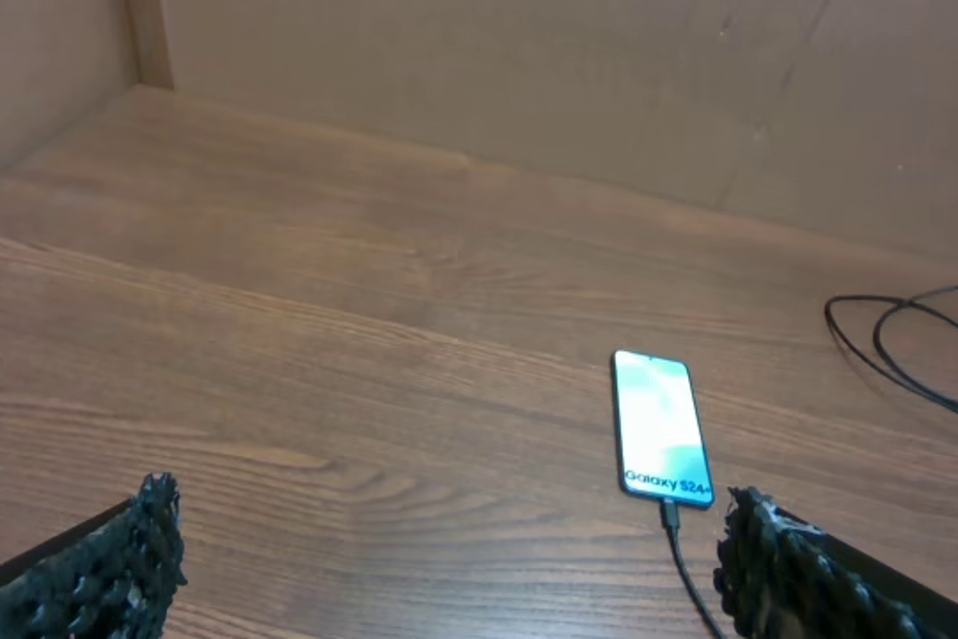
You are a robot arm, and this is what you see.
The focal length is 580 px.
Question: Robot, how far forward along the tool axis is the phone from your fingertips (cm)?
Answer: Approximately 30.5 cm.

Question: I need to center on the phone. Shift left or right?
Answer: Right, no doubt.

